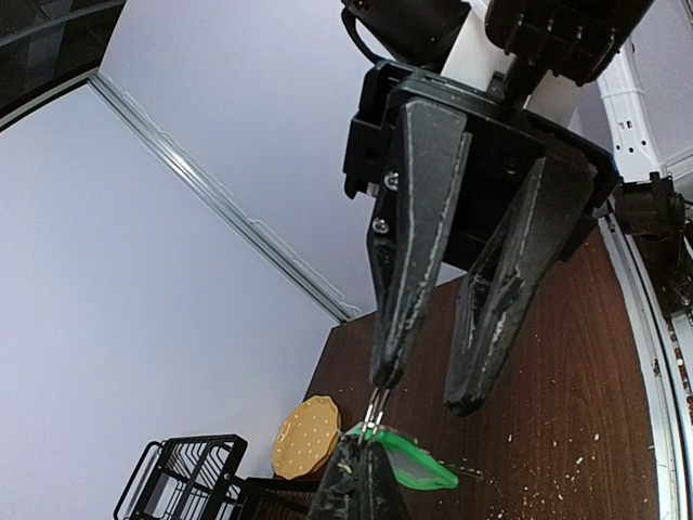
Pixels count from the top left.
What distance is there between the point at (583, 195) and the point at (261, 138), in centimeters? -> 71.7 centimeters
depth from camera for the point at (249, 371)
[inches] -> 29.9 inches
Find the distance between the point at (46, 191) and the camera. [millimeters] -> 542 millimeters
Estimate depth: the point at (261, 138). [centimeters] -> 70.8 centimeters
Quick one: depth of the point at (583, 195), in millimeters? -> 93 millimeters
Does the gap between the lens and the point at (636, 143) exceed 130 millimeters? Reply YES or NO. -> YES
